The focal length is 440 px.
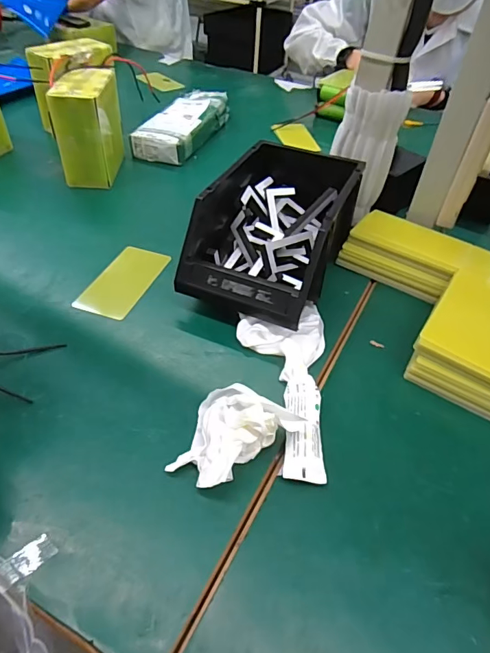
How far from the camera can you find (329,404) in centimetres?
44.6

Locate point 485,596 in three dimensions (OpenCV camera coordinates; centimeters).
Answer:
(18.5, 20.8, 33.6)

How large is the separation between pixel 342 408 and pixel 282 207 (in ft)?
1.01

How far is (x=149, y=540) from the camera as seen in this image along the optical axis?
0.34m

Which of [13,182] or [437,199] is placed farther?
[13,182]

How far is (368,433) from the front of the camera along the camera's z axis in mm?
428

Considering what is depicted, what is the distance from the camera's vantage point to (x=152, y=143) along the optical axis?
2.581 feet

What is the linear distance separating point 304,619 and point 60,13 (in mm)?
1419

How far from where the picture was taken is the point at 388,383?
0.47 metres

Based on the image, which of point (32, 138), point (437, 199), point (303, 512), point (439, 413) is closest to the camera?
point (303, 512)

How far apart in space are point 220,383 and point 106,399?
0.12 m

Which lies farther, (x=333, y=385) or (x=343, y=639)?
(x=333, y=385)

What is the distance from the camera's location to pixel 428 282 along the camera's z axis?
552mm

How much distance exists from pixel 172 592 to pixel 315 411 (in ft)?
0.64

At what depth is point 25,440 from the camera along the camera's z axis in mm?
405

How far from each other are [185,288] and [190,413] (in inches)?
6.08

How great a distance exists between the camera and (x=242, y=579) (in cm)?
32.8

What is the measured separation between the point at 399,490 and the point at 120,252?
0.47 meters

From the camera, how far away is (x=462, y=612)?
0.33m

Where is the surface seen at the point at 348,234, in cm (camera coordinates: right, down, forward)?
(14.2, -12.7, 60.3)

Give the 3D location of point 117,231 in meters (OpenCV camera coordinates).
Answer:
(-0.195, -0.146, 0.672)

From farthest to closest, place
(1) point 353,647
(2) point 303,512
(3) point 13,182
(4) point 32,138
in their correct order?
(4) point 32,138 → (3) point 13,182 → (2) point 303,512 → (1) point 353,647

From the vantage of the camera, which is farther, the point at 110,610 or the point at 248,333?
the point at 248,333
